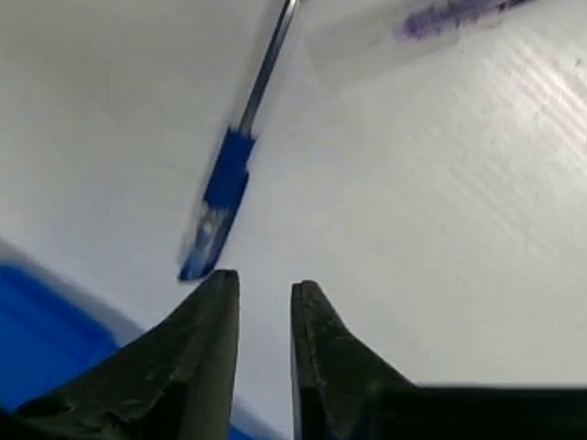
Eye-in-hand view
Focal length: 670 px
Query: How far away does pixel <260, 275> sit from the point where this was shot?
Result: ~10.0 inches.
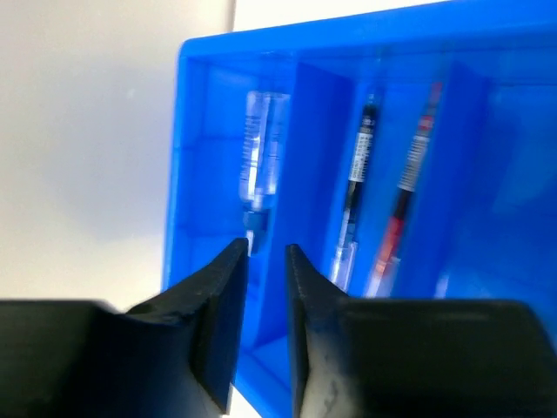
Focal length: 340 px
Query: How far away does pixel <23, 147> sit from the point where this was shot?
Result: ~9.1 inches.
